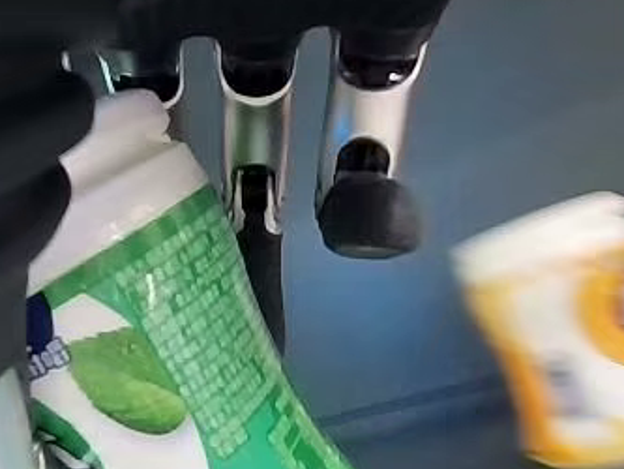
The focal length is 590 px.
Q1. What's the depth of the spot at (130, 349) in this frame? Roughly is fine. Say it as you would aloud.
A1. eleven centimetres

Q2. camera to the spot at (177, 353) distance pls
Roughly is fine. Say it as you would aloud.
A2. eleven centimetres

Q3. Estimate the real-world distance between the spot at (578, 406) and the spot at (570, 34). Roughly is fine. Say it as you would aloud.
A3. twenty-four centimetres

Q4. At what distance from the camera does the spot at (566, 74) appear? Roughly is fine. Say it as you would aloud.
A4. forty centimetres

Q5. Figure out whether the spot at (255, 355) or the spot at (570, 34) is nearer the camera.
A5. the spot at (255, 355)

